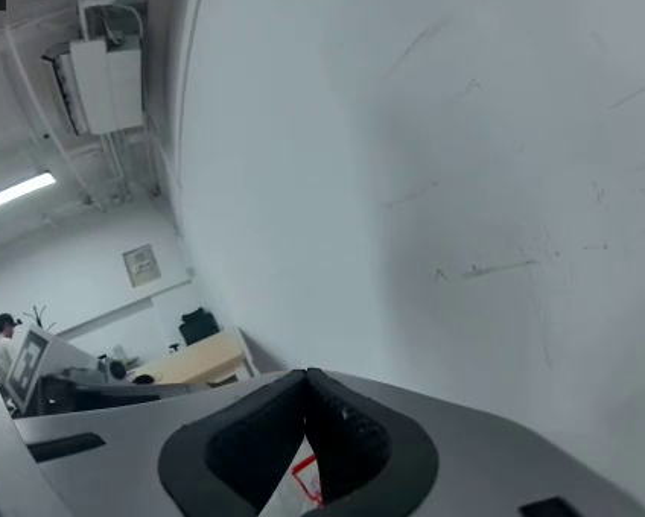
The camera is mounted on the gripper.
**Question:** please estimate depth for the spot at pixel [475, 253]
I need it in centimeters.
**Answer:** 25.4 centimeters

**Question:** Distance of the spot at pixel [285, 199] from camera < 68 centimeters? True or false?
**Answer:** true

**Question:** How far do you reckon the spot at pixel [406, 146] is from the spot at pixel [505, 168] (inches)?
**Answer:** 4.9 inches

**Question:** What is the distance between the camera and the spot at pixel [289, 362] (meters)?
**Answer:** 0.929 meters

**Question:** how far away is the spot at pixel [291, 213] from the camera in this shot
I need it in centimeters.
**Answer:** 54.0 centimeters

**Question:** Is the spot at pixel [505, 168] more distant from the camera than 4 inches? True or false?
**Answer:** true

